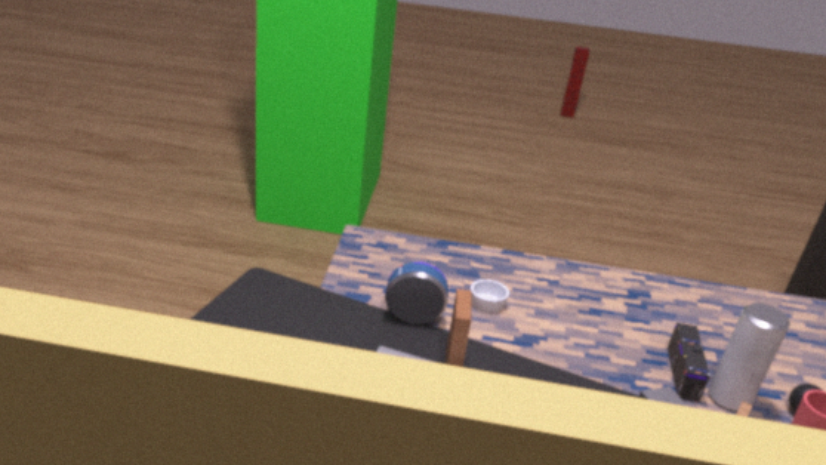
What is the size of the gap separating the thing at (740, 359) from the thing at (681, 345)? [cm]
1.3cm

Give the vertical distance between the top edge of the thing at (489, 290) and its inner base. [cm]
2.1cm

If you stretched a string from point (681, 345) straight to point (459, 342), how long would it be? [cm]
30.5cm

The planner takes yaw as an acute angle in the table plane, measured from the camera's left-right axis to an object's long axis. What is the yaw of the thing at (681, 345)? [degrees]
82°

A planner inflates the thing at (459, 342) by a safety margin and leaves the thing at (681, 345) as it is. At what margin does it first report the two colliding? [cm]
27.7cm

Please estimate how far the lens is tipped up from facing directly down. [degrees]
61°

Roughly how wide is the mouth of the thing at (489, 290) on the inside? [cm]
4.8cm

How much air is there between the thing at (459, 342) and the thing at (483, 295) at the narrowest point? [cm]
10.8cm

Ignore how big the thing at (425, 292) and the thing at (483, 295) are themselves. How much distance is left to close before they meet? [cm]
5.4cm

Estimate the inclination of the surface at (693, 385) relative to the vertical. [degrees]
0°

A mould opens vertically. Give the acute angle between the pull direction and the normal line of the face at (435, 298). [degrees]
89°

